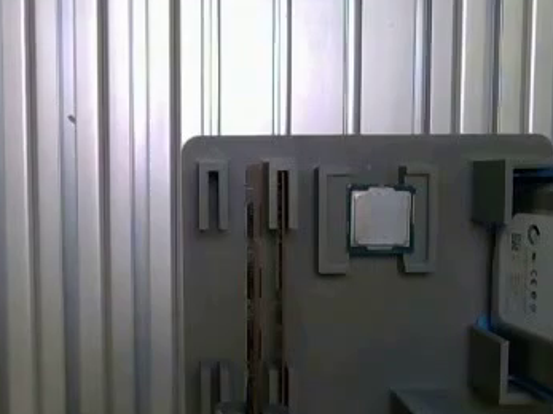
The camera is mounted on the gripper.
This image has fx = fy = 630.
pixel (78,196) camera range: 33.9 centimeters
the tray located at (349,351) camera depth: 35.6 centimeters
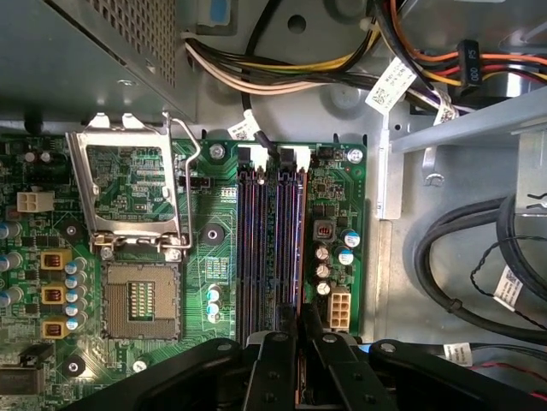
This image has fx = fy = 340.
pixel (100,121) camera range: 14.7 centimeters
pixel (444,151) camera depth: 19.2 centimeters
